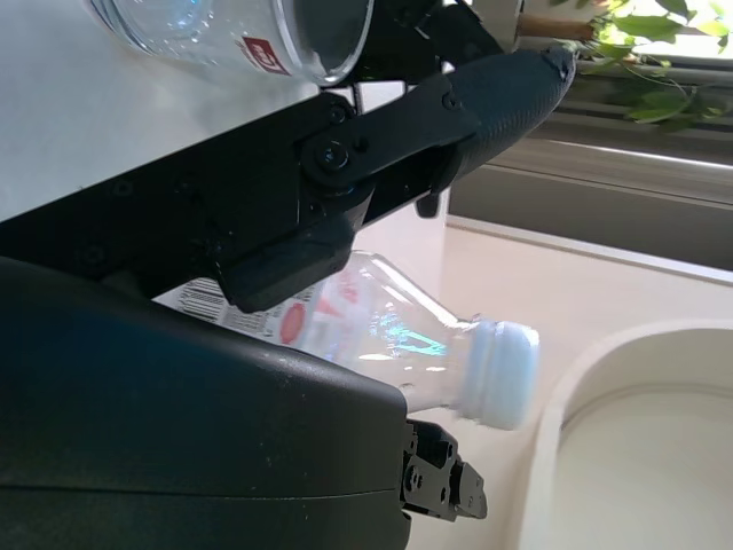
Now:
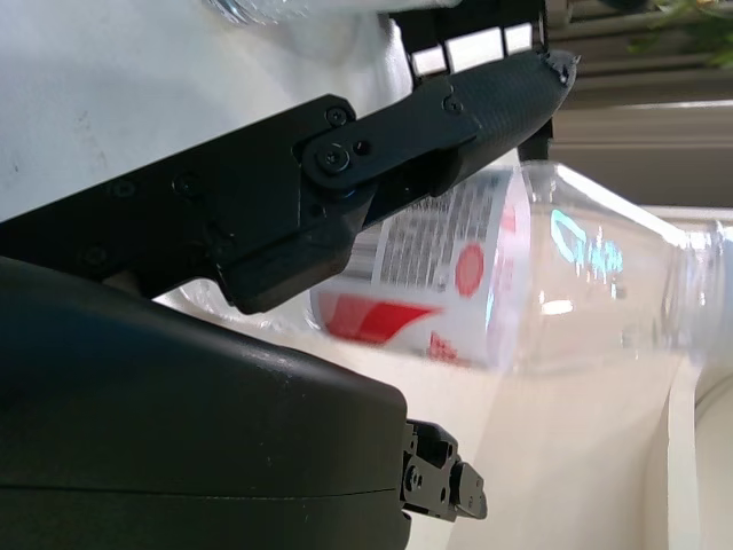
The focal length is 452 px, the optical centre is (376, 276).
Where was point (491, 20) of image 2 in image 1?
[398, 73]
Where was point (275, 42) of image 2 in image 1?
[180, 74]
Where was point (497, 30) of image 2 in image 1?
[402, 84]
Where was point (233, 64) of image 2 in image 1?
[132, 93]
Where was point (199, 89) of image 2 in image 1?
[93, 116]
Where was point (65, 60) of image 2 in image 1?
out of view
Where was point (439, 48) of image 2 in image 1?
[349, 90]
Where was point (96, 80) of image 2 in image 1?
out of view
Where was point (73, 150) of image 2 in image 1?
out of view
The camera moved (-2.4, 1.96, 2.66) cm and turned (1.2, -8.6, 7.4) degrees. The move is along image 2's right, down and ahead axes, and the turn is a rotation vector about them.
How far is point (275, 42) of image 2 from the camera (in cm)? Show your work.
Same point in image 1: (180, 74)
Lens distortion: small
With the camera's turn undone = (180, 74) rotated by (-1.2, 8.6, -7.4) degrees = (236, 117)
Shift in y = 117 - 42 = 75 px
Pixels from centre = 117 - 276 = -159 px
Depth = (focal length * move down - pixels from centre * move ahead) / shift = (452 * 1.96 - (-159) * 2.66) / 75 = (885.92 - (-422.94)) / 75 = 1308.86 / 75 = 17.5 cm
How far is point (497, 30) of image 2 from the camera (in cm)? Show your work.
Same point in image 1: (402, 84)
Lens distortion: small
With the camera's turn undone = (402, 84) rotated by (-1.2, 8.6, -7.4) degrees = (446, 86)
Shift in y = 86 - 30 = 56 px
Pixels from centre = 86 - 276 = -190 px
Depth = (focal length * move down - pixels from centre * move ahead) / shift = (452 * 1.96 - (-190) * 2.66) / 56 = (885.92 - (-505.4)) / 56 = 1391.32 / 56 = 24.8 cm
